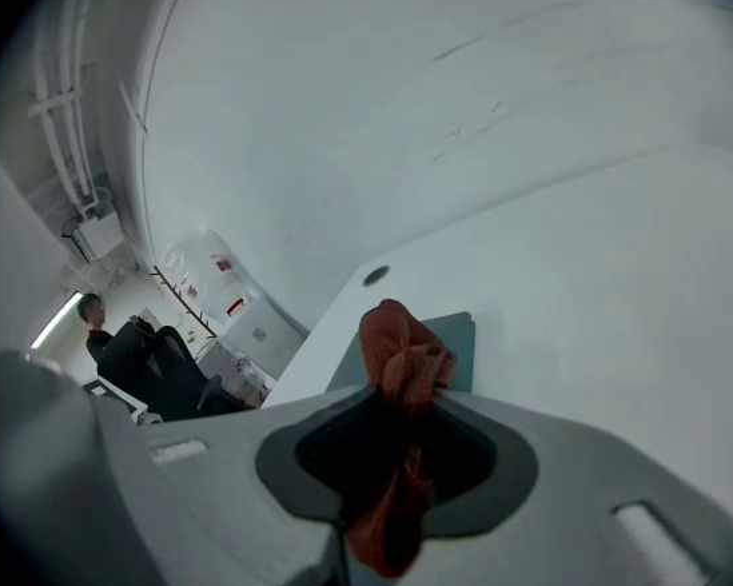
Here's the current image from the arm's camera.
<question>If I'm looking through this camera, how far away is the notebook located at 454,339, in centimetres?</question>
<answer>Roughly 16.6 centimetres.</answer>
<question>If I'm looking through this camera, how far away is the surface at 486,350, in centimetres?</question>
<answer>Roughly 15.2 centimetres.</answer>
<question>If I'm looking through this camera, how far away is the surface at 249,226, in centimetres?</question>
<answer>Roughly 78.1 centimetres.</answer>
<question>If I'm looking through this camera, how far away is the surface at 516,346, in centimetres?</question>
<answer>Roughly 13.6 centimetres.</answer>
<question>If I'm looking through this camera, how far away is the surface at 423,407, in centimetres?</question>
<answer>Roughly 9.2 centimetres.</answer>
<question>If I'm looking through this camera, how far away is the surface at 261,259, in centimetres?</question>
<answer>Roughly 89.4 centimetres.</answer>
